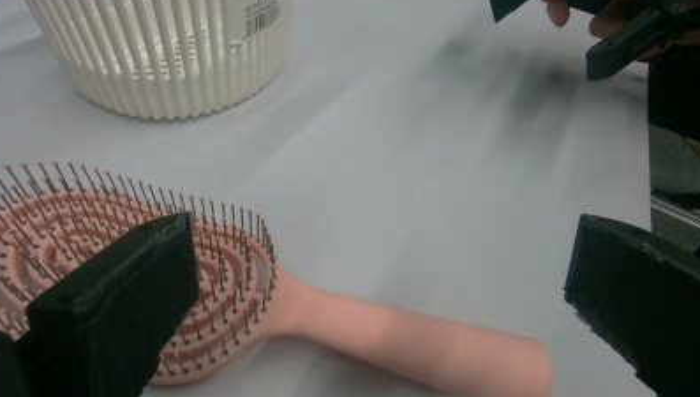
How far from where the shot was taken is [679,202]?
50.70 inches

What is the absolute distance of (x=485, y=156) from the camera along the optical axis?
25.7 centimetres

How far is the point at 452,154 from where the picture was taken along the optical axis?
25.3 centimetres

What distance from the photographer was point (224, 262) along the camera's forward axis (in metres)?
0.17

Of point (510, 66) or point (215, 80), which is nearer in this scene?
point (215, 80)

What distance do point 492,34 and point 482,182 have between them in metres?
0.21

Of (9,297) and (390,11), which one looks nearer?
(9,297)

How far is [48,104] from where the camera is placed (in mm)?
226

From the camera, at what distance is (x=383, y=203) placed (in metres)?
0.22

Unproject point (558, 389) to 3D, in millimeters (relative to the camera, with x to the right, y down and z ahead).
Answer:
(91, 83, 165)

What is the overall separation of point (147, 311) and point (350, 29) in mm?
321

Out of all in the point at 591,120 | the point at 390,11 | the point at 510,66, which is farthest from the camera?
the point at 390,11

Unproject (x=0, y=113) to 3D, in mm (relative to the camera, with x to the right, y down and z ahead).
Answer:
(-199, -48, 216)

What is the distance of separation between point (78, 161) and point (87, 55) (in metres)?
0.06

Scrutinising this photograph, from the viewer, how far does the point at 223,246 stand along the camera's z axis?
171 mm

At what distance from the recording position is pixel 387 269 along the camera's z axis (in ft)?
0.62

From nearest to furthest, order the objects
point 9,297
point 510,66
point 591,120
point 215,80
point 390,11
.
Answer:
point 9,297 < point 215,80 < point 591,120 < point 510,66 < point 390,11

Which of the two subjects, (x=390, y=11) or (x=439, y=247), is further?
(x=390, y=11)

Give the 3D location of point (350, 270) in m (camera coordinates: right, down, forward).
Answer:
(0.000, 0.035, 0.186)

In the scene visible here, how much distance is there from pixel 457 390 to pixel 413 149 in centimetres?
15.0

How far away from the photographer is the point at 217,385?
14.6 centimetres

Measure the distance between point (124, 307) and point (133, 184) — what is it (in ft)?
0.52

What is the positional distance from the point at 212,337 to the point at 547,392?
125 millimetres
